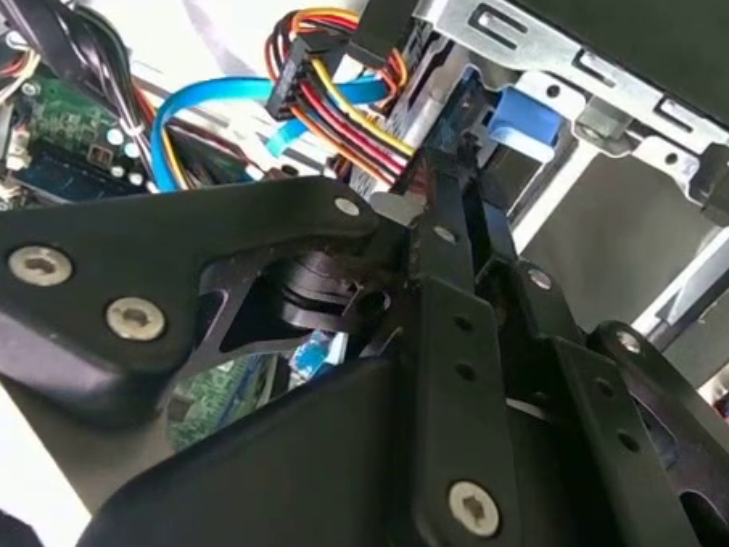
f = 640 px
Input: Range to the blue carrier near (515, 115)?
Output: Around 15.0 centimetres.
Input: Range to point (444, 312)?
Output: Around 9.1 centimetres.
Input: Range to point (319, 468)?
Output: Around 6.9 centimetres.
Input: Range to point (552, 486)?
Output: Around 8.1 centimetres.
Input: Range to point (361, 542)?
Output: Around 6.4 centimetres.
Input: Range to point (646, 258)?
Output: Around 20.1 centimetres.
